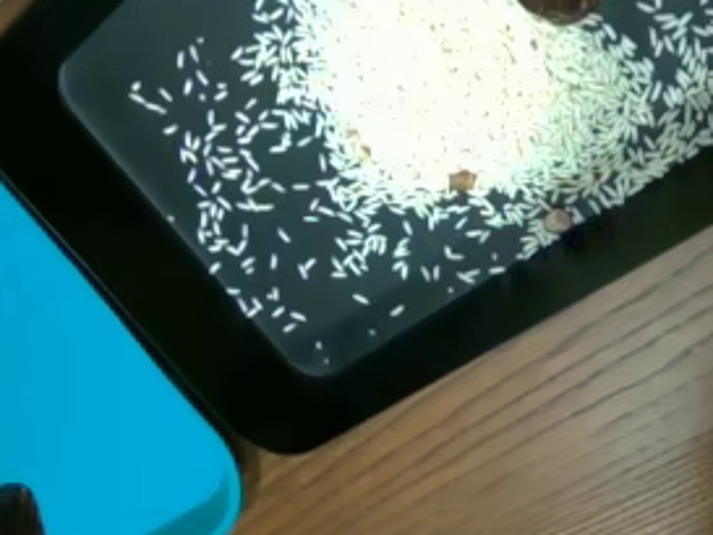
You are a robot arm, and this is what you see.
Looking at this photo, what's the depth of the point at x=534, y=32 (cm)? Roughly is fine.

27 centimeters

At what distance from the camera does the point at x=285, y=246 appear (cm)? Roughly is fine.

34 centimeters

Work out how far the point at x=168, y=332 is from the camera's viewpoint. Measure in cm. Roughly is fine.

34 centimeters

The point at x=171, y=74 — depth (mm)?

326 millimeters

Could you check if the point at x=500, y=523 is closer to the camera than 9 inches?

No

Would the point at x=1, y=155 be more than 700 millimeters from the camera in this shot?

No

